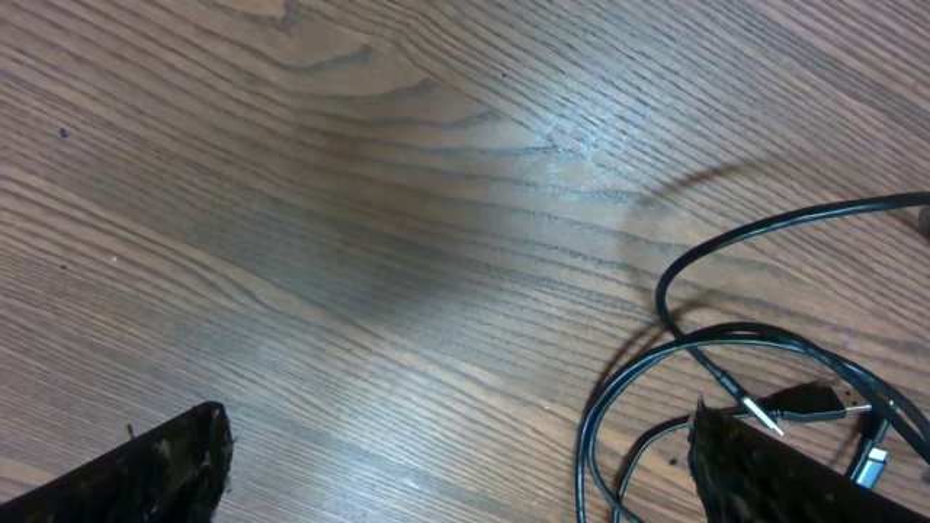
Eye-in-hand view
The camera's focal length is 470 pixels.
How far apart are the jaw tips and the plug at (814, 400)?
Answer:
About 25.6 centimeters.
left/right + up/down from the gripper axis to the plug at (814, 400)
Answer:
Right 19.2 centimeters and down 11.0 centimeters.
